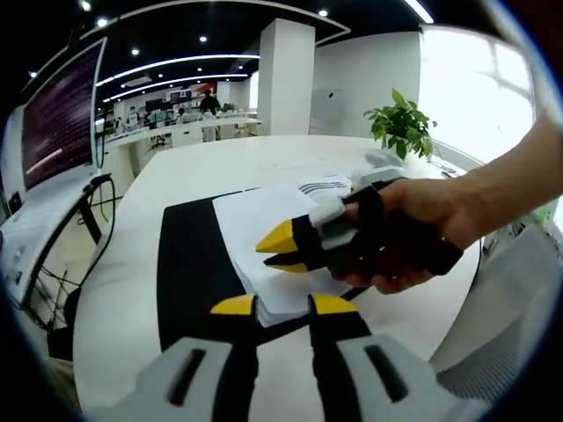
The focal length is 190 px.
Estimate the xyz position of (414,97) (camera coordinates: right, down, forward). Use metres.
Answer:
(1.794, -1.554, 1.684)

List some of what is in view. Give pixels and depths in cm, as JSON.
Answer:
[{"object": "black cover", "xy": [189, 265], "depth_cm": 22.6}, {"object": "page", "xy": [256, 221], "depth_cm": 31.6}]

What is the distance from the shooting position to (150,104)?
364.2cm

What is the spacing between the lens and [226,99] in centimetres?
579.7

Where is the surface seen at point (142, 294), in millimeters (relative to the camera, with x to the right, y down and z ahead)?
(-185, 109, 170)

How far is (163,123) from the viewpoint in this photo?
4.098m

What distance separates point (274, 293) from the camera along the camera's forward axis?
0.197m

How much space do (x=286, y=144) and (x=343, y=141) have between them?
0.472 m

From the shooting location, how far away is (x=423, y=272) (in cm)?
12.6

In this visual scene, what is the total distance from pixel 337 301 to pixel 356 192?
10.9cm

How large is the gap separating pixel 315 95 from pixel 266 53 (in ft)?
4.587

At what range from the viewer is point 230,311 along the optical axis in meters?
0.084

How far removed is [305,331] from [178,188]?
44.1 cm

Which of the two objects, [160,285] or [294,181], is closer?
[160,285]

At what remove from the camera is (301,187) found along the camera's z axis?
0.423 m

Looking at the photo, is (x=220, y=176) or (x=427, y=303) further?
(x=220, y=176)

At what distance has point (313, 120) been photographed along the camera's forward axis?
359.5 cm

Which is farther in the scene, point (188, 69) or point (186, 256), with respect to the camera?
point (188, 69)
